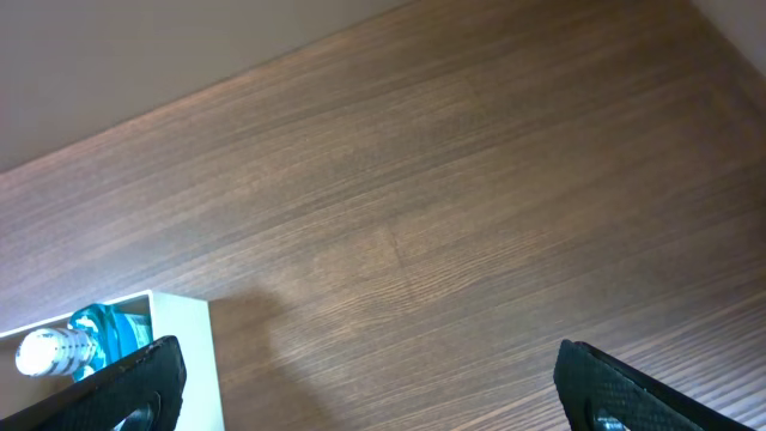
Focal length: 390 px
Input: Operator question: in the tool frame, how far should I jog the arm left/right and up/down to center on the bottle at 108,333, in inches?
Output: left: 8.7 inches / down: 5.7 inches
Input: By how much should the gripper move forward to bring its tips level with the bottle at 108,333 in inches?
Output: 6.7 inches
